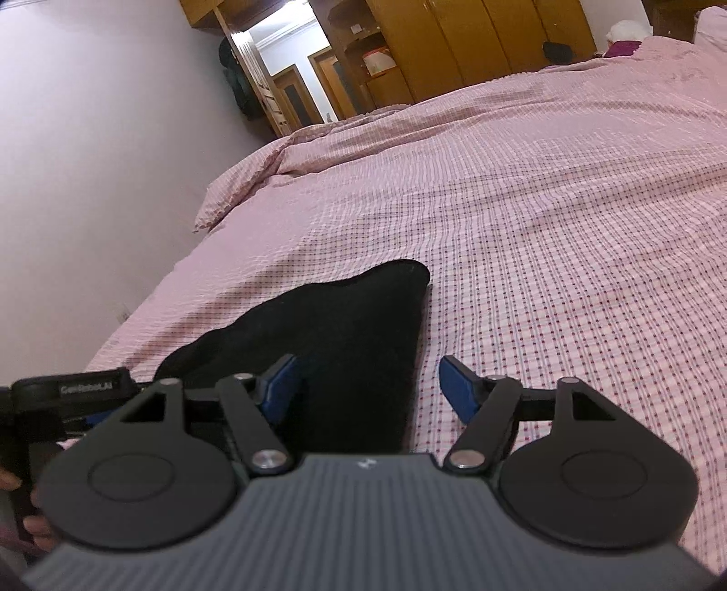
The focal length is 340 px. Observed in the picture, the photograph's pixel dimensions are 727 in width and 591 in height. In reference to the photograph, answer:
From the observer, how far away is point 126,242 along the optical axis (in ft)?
4.945

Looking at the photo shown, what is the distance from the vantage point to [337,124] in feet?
3.510

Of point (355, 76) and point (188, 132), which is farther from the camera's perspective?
point (355, 76)

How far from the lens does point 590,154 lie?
363 millimetres

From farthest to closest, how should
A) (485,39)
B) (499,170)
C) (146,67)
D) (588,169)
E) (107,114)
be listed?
(485,39), (146,67), (107,114), (499,170), (588,169)

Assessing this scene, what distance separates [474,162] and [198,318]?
1.519ft

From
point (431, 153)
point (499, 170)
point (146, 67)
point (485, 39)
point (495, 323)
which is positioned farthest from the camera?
point (485, 39)

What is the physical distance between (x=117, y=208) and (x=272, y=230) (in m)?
1.542

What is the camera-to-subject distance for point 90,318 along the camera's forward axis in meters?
1.223

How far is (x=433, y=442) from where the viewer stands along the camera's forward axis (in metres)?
0.160

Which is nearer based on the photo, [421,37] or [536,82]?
[536,82]

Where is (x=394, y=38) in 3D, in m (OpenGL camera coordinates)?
(0.189, 1.896, -2.133)

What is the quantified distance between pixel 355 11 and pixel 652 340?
3285 millimetres

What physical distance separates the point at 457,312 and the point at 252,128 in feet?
10.352

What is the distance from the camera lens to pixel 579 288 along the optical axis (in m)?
0.211

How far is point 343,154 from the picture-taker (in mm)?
862

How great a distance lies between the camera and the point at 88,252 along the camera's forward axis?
1.273 meters

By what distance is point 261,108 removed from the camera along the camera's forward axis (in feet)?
8.532

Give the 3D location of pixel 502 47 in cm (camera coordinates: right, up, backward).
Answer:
(101.7, 180.0, -199.0)

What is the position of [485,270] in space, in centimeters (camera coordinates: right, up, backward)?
(9.9, 1.0, -27.9)

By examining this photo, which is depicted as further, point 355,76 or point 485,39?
point 355,76

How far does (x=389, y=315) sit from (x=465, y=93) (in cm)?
92.2

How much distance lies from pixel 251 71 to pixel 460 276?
2.825 m
